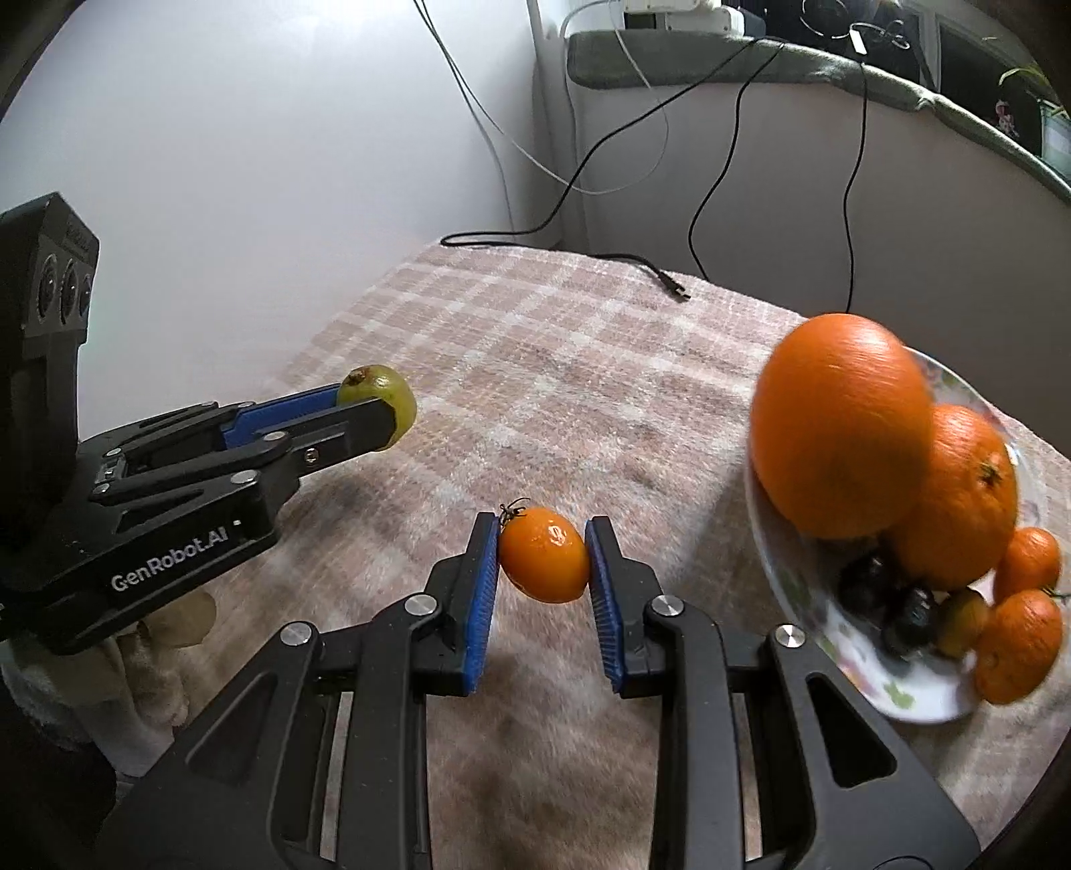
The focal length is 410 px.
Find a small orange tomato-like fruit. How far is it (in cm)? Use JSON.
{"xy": [544, 563], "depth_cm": 10.5}
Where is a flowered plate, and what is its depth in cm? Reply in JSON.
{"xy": [797, 603], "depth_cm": 9.9}
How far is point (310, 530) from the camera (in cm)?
17.4
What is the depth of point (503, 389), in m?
0.219
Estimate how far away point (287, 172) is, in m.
0.233
